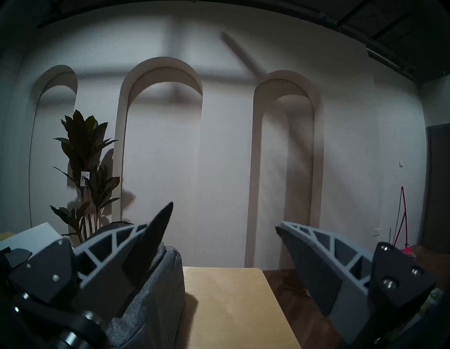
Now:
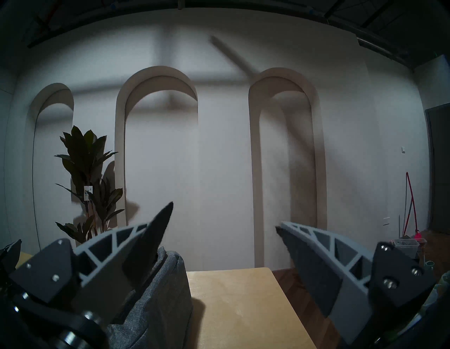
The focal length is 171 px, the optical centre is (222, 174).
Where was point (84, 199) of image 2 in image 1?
[80, 184]
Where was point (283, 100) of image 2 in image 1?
[288, 103]
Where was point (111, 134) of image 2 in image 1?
[112, 121]
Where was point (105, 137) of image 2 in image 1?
[106, 124]
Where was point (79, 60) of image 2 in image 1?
[87, 44]
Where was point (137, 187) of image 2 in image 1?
[134, 177]
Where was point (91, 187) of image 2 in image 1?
[88, 173]
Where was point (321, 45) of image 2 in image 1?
[330, 52]
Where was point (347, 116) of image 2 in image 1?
[349, 125]
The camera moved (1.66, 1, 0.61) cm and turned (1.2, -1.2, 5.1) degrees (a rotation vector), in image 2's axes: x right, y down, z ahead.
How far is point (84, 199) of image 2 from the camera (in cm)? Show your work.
In image 1: (80, 184)
Lens distortion: too large to triangulate
Depth by eye ~ 131.3 cm
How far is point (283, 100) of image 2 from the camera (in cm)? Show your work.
In image 1: (288, 103)
Lens distortion: small
Corrected for the turn = (288, 103) rotated by (-1.2, 1.2, -5.1) degrees = (285, 101)
Disparity in x = 285 - 283 = 2 px, too small to triangulate
Depth by eye ~ 186.4 cm
